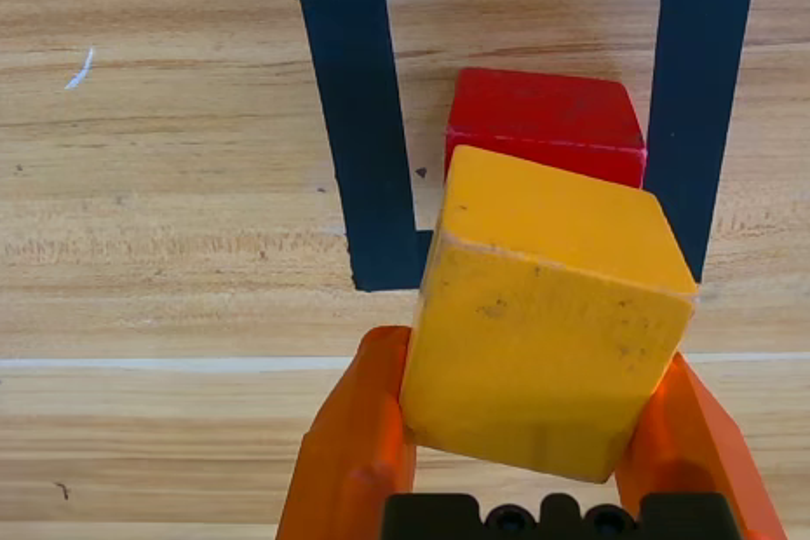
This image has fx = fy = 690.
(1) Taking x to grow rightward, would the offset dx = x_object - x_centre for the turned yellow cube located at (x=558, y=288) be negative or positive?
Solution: positive
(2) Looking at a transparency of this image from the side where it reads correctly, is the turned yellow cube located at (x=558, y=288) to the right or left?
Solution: right
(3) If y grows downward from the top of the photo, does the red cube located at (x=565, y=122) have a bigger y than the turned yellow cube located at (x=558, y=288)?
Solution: no
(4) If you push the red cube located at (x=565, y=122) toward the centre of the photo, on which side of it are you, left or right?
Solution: right
